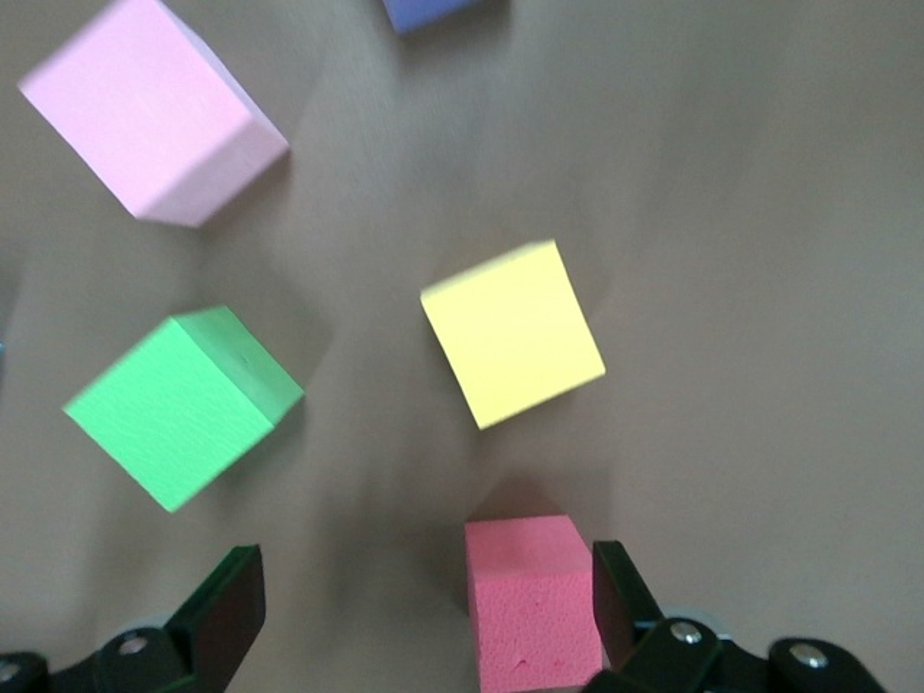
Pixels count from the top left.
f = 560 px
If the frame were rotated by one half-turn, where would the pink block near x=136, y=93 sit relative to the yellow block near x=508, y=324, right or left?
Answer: right
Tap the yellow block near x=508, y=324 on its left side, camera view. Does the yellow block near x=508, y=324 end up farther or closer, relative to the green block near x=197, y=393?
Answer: farther
